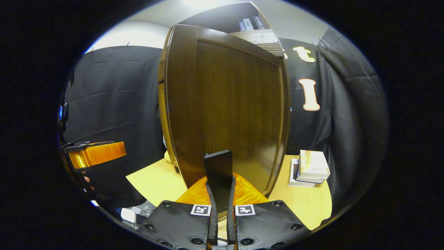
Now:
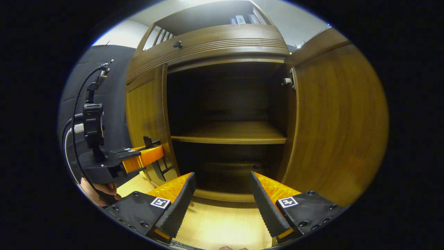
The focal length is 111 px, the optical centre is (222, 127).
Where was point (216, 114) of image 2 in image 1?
hidden
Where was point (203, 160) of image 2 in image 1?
hidden
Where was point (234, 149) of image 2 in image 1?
hidden
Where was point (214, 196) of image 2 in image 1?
hidden
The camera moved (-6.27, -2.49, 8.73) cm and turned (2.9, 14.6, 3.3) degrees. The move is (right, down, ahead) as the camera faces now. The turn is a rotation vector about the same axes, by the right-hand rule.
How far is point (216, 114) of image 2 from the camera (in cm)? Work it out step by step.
In image 1: hidden, so can't triangulate
Depth ≈ 58.5 cm
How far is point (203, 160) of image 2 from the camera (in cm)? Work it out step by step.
In image 1: hidden, so can't triangulate
Depth ≈ 66.7 cm
